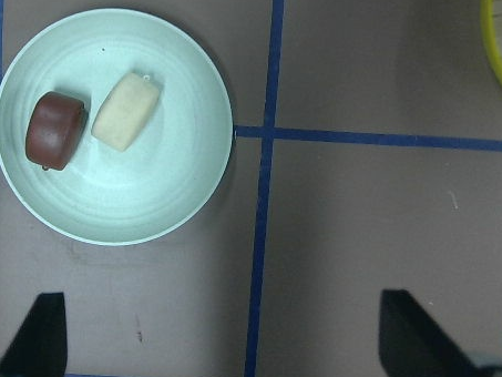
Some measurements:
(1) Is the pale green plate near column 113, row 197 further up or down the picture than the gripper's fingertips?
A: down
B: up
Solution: B
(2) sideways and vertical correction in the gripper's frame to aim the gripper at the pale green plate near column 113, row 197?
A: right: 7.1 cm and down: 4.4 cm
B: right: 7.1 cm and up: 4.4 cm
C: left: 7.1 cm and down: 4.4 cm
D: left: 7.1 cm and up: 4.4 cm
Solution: C
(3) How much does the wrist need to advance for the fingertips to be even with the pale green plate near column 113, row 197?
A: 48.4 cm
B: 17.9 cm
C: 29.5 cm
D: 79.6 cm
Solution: C
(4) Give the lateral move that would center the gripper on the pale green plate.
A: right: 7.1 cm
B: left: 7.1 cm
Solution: B
